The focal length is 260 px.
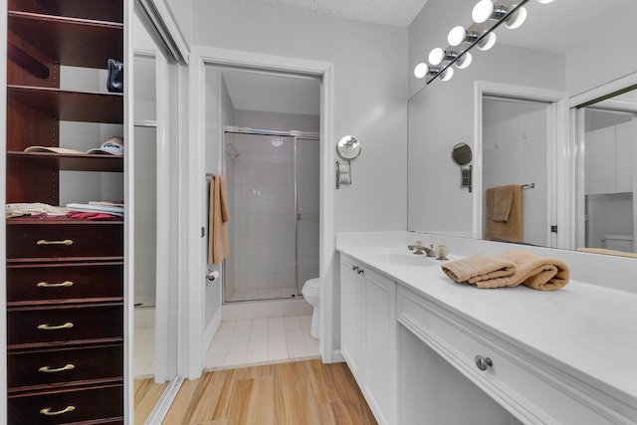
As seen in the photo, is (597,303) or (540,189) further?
(540,189)

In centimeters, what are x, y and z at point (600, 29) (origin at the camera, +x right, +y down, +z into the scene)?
(96, -62, 88)

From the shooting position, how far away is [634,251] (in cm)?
80

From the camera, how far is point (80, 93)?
84 centimetres

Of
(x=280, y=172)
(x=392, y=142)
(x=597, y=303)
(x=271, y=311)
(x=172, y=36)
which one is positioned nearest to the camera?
(x=597, y=303)

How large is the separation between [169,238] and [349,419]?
138cm

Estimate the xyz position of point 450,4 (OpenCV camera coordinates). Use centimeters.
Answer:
(78, -123, 153)

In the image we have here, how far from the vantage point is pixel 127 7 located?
0.89 meters

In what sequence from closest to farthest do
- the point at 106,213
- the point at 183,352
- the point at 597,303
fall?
1. the point at 597,303
2. the point at 106,213
3. the point at 183,352

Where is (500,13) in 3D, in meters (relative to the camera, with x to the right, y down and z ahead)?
(0.82, -0.90, 1.17)

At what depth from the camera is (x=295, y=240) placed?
126 inches

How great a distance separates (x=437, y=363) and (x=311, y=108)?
2914 mm

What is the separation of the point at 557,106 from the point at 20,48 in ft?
5.85

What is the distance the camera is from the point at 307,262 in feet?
10.5

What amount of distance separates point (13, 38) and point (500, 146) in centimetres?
180

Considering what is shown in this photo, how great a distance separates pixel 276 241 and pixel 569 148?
2.74m

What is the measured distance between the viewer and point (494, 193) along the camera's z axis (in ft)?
4.21

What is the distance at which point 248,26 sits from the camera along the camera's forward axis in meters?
1.68

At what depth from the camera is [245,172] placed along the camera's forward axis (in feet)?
10.2

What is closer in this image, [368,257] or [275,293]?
[368,257]

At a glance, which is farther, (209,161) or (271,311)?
(271,311)

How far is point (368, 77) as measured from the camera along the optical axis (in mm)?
1854

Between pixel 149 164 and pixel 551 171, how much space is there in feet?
5.91
